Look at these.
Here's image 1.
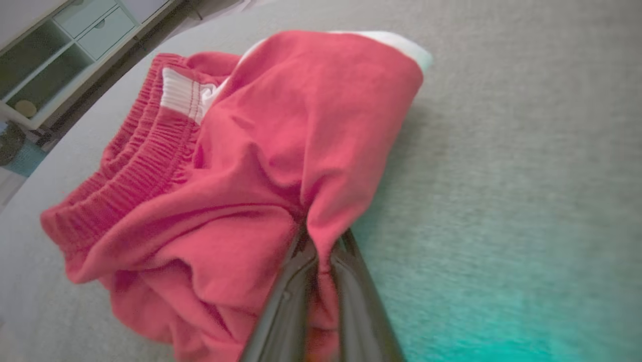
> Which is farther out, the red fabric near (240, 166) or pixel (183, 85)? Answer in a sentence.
Comparing the red fabric near (240, 166) with pixel (183, 85), the object at greater depth is pixel (183, 85).
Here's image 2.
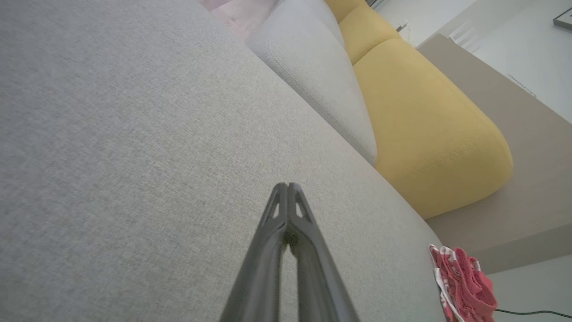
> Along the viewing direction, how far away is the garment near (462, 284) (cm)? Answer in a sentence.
The camera sees the garment near (462, 284) at a depth of 41.5 centimeters.
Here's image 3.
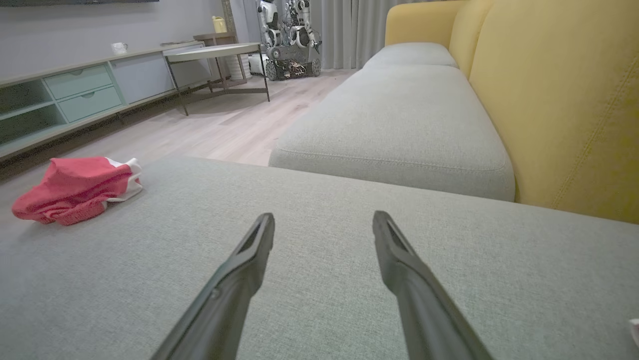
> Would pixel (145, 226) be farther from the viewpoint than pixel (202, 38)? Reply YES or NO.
NO
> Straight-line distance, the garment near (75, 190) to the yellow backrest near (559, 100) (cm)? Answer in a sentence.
Going straight from the garment near (75, 190) to the yellow backrest near (559, 100) covers 78.7 centimeters.
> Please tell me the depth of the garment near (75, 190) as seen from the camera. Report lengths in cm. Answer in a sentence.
The garment near (75, 190) sits 34.6 centimeters from the camera.
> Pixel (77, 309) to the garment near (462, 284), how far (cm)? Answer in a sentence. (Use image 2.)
In the real scene, pixel (77, 309) and the garment near (462, 284) are separated by 57.3 centimeters, point to point.
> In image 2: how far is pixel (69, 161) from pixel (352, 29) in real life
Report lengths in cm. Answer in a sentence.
A string stretched from pixel (352, 29) to pixel (69, 161) would measure 231.8 centimeters.
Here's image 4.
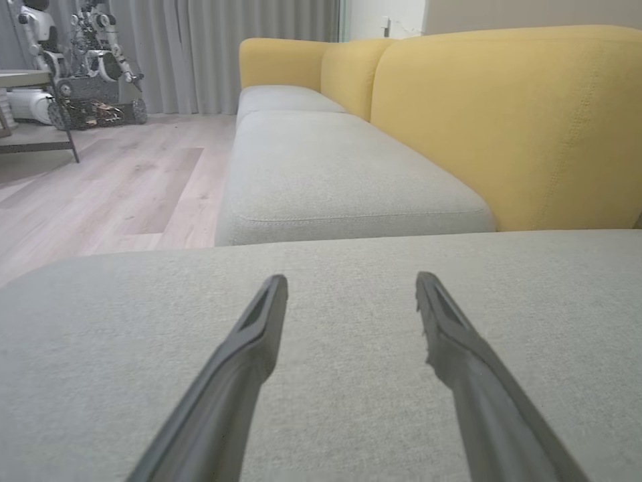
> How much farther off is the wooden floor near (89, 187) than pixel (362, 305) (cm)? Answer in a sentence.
From the viewpoint, the wooden floor near (89, 187) is farther than pixel (362, 305) by approximately 129.0 centimeters.
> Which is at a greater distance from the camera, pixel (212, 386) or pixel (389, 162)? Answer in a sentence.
Of pixel (212, 386) and pixel (389, 162), the one with the larger depth is pixel (389, 162).
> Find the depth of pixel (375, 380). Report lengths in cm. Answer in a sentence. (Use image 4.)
Pixel (375, 380) sits 23.0 centimeters from the camera.
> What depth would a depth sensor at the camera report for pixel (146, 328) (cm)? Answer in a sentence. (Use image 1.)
The z-distance from the camera to pixel (146, 328) is 10.0 centimeters.
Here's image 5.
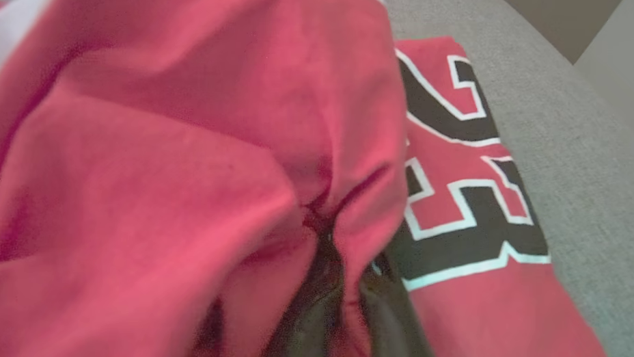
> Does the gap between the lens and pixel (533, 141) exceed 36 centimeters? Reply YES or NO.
NO
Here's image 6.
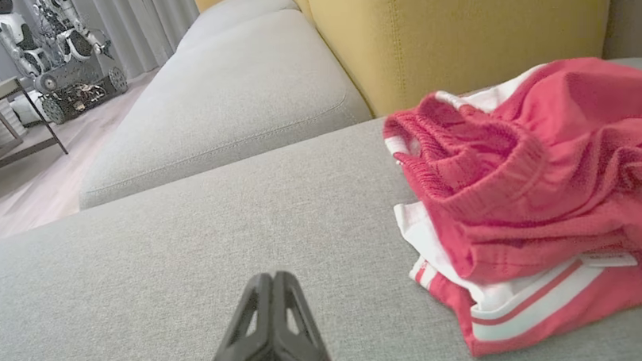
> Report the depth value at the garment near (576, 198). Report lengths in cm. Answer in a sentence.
As far as I can tell, the garment near (576, 198) is 20.8 centimeters from the camera.
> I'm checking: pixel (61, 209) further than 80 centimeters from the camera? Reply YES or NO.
YES
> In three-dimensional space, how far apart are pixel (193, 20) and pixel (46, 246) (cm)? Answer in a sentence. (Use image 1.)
The estimated distance from pixel (46, 246) to pixel (193, 20) is 235.2 centimeters.
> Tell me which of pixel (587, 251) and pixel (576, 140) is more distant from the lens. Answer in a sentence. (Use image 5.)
Of pixel (587, 251) and pixel (576, 140), the more remote from the camera is pixel (576, 140).
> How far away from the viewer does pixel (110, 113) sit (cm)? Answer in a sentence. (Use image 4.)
Pixel (110, 113) lies at roughly 277.4 centimeters from the camera.
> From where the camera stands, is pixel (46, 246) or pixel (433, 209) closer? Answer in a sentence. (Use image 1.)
Pixel (46, 246) and pixel (433, 209) differ in depth, and the closer of them is pixel (433, 209).
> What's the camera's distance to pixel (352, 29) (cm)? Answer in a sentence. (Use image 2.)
Pixel (352, 29) has a depth from the camera of 193.4 centimeters.
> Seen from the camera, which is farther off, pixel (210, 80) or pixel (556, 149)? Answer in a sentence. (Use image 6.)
Of pixel (210, 80) and pixel (556, 149), the one with the larger depth is pixel (210, 80).
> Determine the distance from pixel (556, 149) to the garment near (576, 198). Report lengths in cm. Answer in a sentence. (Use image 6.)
The distance of pixel (556, 149) from the garment near (576, 198) is about 2.8 centimeters.
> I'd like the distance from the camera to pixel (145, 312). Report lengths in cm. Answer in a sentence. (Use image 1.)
The camera sees pixel (145, 312) at a depth of 10.2 centimeters.
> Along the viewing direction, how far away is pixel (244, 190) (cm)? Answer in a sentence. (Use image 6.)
Along the camera's viewing axis, pixel (244, 190) is 40.1 centimeters out.
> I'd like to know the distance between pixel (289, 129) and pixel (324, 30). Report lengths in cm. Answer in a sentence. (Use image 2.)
As the crow flies, pixel (289, 129) to pixel (324, 30) is 108.2 centimeters.
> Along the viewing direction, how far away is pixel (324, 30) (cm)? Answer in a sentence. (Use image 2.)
Along the camera's viewing axis, pixel (324, 30) is 114.4 centimeters out.
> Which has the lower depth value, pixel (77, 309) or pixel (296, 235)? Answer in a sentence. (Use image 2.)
From the camera's viewpoint, the closer of pixel (77, 309) and pixel (296, 235) is pixel (296, 235).
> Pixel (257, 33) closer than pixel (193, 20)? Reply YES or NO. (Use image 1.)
YES
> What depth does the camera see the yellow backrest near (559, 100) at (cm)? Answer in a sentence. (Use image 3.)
The range from the camera to the yellow backrest near (559, 100) is 40.6 centimeters.
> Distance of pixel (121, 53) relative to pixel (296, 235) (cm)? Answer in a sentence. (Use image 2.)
A string stretched from pixel (296, 235) to pixel (121, 53) would measure 23.7 centimeters.
